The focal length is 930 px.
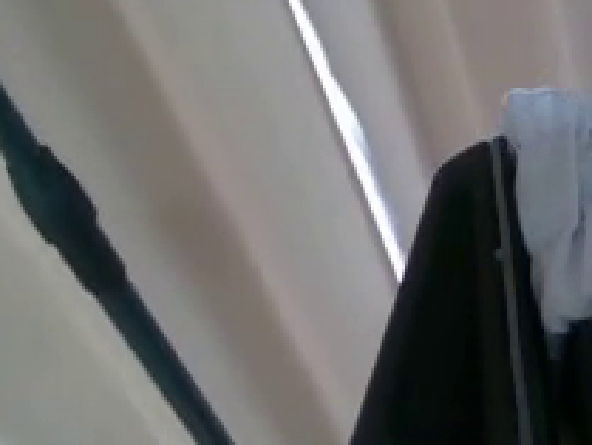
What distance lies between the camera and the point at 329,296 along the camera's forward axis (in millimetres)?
879

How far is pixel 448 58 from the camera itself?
727 millimetres

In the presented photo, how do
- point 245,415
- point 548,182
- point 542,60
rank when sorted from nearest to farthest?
point 548,182, point 542,60, point 245,415

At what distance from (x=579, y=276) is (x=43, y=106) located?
25.72 inches

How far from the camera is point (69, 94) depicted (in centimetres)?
70.5

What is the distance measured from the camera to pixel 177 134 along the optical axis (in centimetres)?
77.1

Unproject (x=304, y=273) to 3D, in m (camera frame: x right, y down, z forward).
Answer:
(0.010, 0.045, 0.862)

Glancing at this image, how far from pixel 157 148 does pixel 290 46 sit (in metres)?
0.152

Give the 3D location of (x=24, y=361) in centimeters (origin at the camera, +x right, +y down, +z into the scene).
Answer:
(-23.6, 12.2, 87.6)

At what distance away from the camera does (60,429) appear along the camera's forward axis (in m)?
0.943

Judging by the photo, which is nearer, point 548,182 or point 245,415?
point 548,182

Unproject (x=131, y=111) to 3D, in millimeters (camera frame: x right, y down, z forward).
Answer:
(-122, -86, 740)

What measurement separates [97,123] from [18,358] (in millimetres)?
259

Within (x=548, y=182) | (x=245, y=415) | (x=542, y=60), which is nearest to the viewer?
(x=548, y=182)

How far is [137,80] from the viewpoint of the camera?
2.389ft

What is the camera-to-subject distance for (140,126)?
750 millimetres

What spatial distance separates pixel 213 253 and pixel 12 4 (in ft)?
0.941

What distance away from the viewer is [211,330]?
89.2 centimetres

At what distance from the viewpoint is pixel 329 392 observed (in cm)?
99.9

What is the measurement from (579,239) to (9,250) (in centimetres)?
75.3

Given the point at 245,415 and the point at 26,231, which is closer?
the point at 26,231

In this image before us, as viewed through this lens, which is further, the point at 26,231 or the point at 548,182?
the point at 26,231

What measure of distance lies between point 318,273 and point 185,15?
11.16 inches
